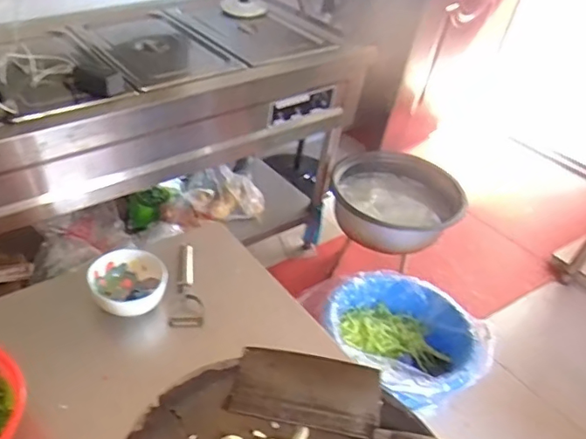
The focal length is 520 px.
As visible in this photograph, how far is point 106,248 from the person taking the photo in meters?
1.636

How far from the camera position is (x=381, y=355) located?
1335mm

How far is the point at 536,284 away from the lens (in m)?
2.339

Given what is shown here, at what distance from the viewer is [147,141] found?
2042 millimetres

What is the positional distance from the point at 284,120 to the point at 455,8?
1024 mm

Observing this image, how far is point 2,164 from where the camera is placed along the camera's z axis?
1675 mm

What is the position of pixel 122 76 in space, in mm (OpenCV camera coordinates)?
(-420, -351, 1265)

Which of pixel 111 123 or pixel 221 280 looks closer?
pixel 221 280

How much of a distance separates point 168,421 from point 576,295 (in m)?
2.113

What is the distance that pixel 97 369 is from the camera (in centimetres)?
63.8

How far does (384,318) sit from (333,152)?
599 mm

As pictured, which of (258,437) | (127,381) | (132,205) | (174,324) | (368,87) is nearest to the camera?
(258,437)

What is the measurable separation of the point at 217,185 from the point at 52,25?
2.396 ft

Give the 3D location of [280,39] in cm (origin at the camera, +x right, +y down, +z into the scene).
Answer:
(-5.1, -56.8, 175.0)

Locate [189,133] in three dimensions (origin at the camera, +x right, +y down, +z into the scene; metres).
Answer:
(-0.409, -0.336, 2.039)

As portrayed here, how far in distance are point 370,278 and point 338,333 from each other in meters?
0.235

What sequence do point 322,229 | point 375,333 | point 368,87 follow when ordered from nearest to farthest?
point 375,333 → point 322,229 → point 368,87

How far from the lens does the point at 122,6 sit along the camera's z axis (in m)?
1.695

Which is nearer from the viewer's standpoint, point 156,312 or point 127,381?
point 127,381

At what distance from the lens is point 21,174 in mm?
1737

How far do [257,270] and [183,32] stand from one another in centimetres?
117.3

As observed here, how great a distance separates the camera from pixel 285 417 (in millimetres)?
604
